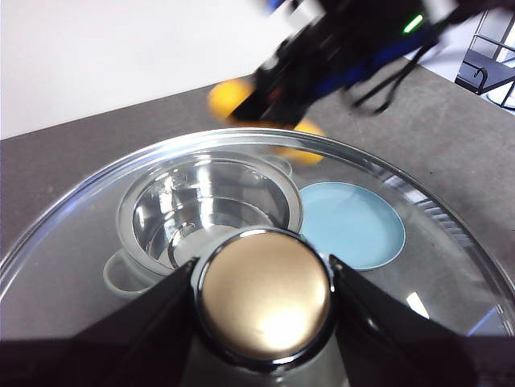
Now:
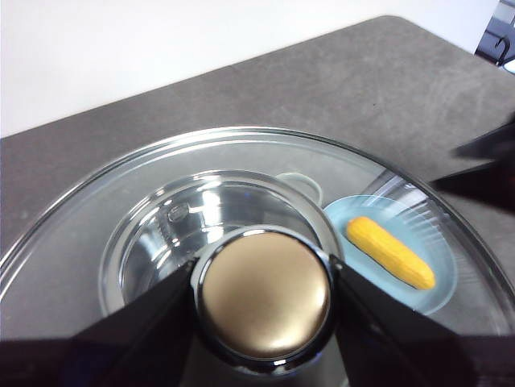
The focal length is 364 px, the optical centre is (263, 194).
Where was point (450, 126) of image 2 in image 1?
[413, 132]
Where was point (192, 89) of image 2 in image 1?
[194, 98]
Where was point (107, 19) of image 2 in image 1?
[125, 36]
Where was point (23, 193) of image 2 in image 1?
[47, 174]
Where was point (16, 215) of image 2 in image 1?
[41, 190]
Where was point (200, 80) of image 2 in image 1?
[201, 91]
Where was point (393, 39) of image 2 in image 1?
hidden
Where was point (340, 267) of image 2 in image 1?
on the gripper
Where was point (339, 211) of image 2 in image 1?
[313, 194]
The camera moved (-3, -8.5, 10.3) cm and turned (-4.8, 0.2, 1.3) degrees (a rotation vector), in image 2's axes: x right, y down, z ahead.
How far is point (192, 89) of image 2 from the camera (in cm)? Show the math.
Same point in image 1: (194, 98)
Lens distortion: small
Corrected for the turn = (194, 98) rotated by (4.8, -0.2, -1.3) degrees = (188, 66)
Shift in y = 66 - 89 = -23 px
Pixels from centre = 66 - 194 = -128 px
Depth = (focal length * move down - pixels from centre * move ahead) / shift = (364 * (-8.5) - (-128) * 10.3) / (-23) = (-3094 - (-1318.4)) / (-23) = -1775.6 / (-23) = 77.2 cm
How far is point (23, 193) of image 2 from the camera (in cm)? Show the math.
Same point in image 1: (47, 174)
Lens distortion: small
Corrected for the turn = (47, 174) rotated by (4.8, -0.2, -1.3) degrees = (43, 148)
Shift in y = 148 - 193 = -45 px
Pixels from centre = 148 - 194 = -46 px
Depth = (focal length * move down - pixels from centre * move ahead) / shift = (364 * (-8.5) - (-46) * 10.3) / (-45) = (-3094 - (-473.8)) / (-45) = -2620.2 / (-45) = 58.2 cm
